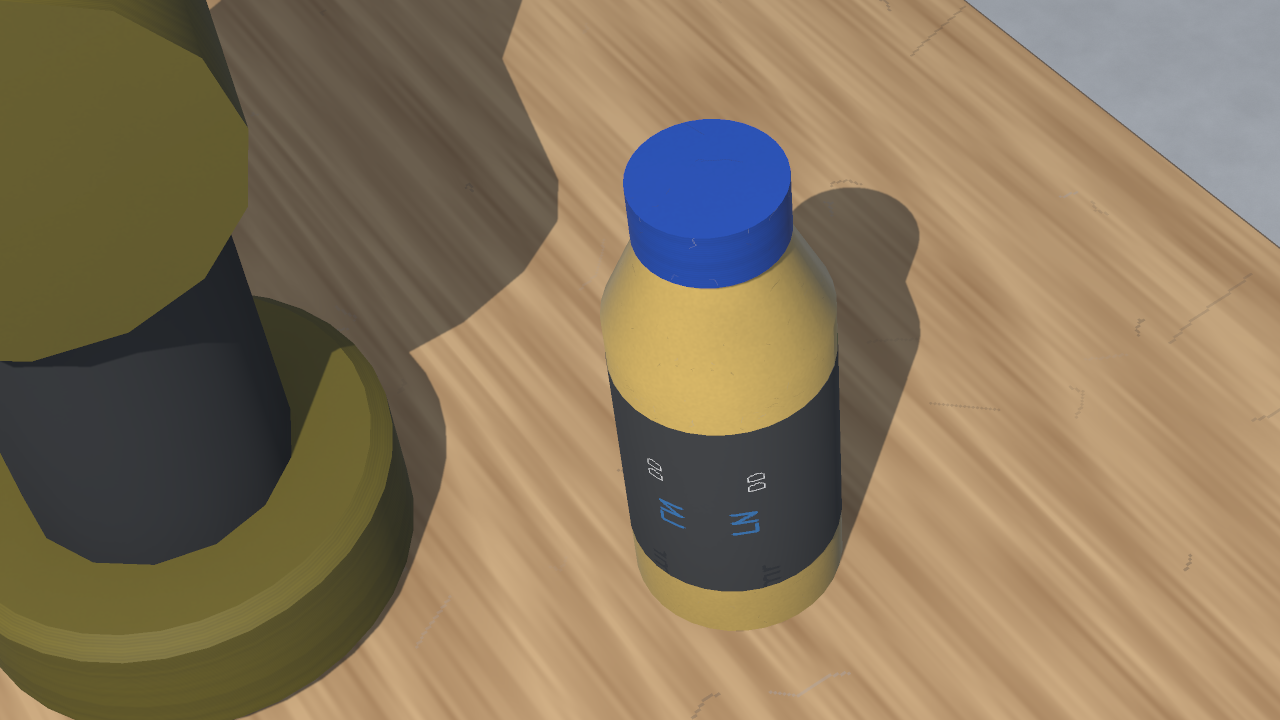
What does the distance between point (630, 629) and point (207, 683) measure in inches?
3.50

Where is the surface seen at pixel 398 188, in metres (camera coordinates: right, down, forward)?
(-0.062, -0.044, 0.545)

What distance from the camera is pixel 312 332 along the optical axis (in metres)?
0.47

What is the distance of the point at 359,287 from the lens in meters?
0.52

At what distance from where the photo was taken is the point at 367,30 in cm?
58.6

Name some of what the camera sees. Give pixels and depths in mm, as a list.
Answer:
- bottle [724,380]: 389 mm

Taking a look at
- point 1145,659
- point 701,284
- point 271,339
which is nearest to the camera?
point 701,284

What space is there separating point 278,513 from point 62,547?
0.04 metres

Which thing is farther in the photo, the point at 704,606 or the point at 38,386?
the point at 704,606

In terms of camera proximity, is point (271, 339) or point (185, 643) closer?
point (185, 643)

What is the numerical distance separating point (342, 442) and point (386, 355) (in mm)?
64

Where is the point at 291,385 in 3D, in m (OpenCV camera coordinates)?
(-0.075, 0.005, 0.459)

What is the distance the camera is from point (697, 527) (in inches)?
16.67

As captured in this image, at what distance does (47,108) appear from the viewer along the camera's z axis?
326 mm

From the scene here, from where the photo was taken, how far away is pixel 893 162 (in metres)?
0.54

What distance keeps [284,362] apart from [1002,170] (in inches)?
7.37

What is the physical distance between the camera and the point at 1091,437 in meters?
0.47

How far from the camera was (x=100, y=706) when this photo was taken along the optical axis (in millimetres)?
436
